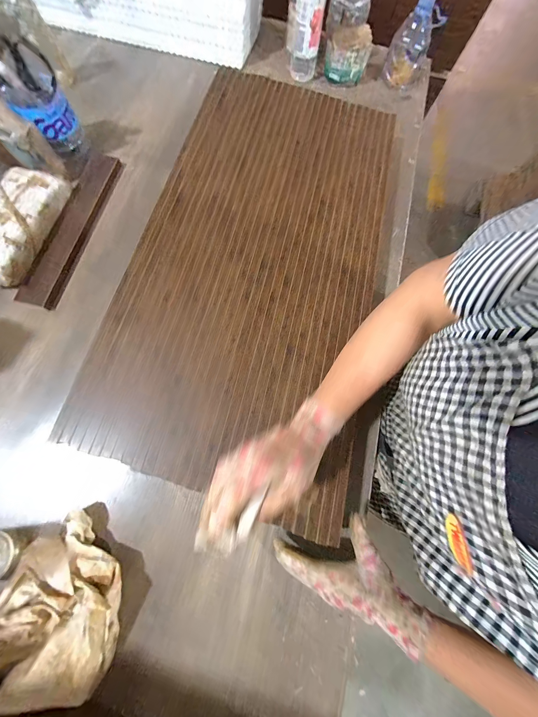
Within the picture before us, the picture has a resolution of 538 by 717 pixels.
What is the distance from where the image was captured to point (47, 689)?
299 millimetres

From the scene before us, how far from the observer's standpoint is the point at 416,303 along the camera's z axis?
28.7 centimetres

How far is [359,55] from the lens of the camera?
0.648m

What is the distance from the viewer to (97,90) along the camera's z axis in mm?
670

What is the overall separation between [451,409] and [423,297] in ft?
0.436

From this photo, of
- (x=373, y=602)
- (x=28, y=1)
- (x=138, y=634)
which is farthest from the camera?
(x=28, y=1)

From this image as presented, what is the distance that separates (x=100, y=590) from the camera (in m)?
0.332

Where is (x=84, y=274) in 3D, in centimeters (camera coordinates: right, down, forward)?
(-36.3, -16.6, 49.8)

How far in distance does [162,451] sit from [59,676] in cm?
26.9

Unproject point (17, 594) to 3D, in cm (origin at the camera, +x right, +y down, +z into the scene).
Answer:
(-33.4, 31.3, 33.6)

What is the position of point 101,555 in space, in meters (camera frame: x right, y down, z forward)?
(-0.230, 0.270, 0.347)

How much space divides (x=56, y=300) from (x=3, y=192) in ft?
0.711

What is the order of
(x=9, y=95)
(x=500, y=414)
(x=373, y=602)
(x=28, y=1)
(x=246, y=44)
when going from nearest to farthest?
(x=500, y=414) < (x=373, y=602) < (x=9, y=95) < (x=28, y=1) < (x=246, y=44)

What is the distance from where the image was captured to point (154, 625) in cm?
33.4

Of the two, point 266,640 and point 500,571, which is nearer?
point 500,571

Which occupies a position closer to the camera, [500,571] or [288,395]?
[500,571]

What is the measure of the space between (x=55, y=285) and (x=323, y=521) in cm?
61.8

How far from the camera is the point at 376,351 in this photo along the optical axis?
311 mm

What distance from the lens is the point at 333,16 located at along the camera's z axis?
62.3 centimetres

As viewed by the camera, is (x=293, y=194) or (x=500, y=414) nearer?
(x=500, y=414)

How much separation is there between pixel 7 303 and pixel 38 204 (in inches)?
7.73

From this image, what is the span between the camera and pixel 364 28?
0.633 m

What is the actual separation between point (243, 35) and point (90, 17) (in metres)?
0.427
